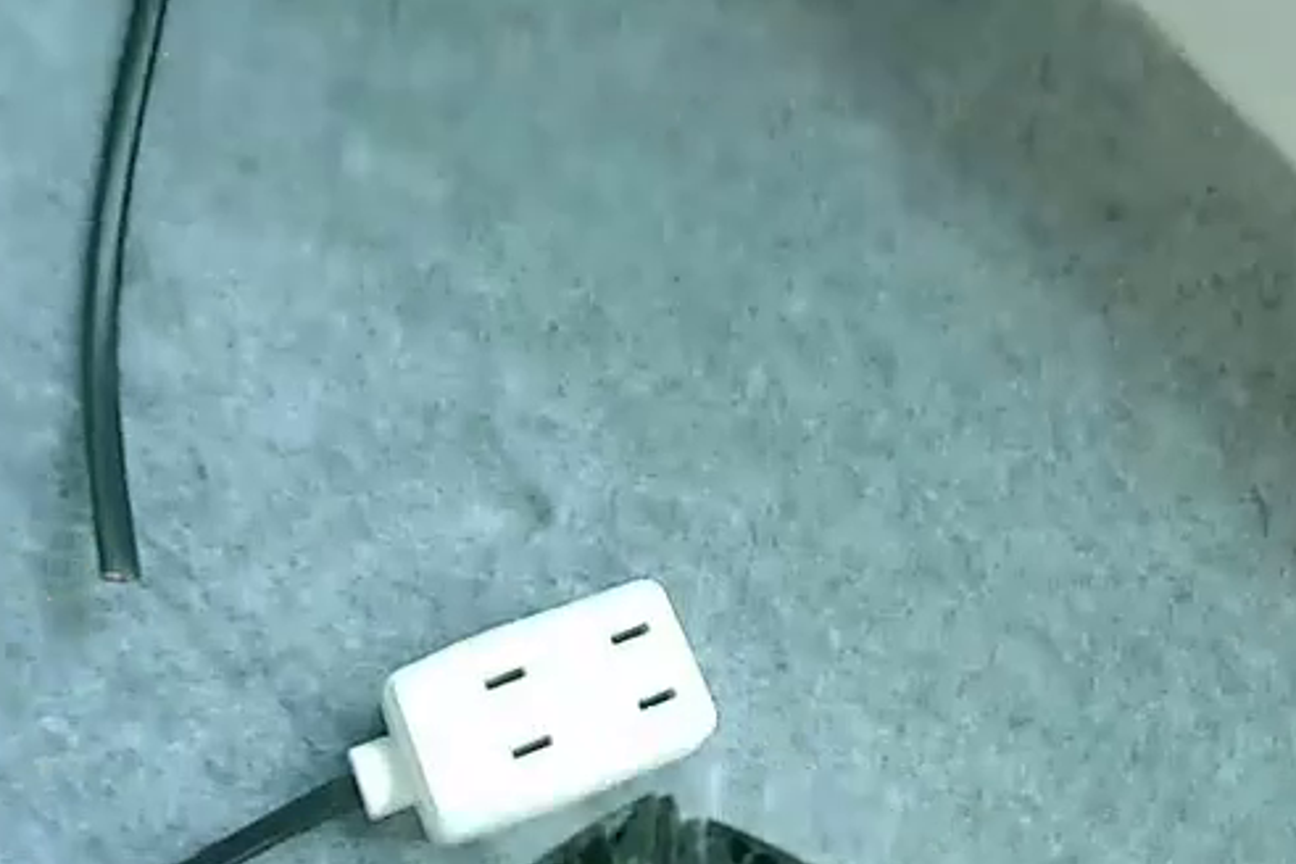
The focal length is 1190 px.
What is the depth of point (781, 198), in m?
0.266
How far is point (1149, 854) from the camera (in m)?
0.251
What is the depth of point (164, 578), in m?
0.194
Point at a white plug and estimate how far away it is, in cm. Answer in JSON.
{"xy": [533, 717], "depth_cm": 19.0}
